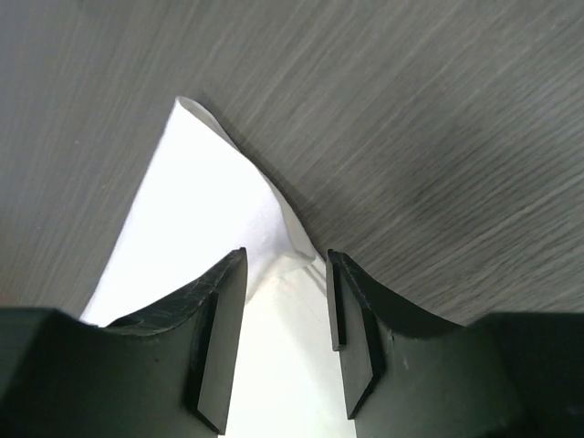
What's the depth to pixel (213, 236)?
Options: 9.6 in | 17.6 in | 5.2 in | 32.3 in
9.6 in
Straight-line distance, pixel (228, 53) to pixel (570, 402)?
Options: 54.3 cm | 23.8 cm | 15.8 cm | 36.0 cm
23.8 cm
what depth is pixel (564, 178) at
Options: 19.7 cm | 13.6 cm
13.6 cm
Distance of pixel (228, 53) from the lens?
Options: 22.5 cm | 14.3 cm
22.5 cm
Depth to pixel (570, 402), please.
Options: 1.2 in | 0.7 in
1.2 in
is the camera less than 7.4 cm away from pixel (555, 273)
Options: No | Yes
No
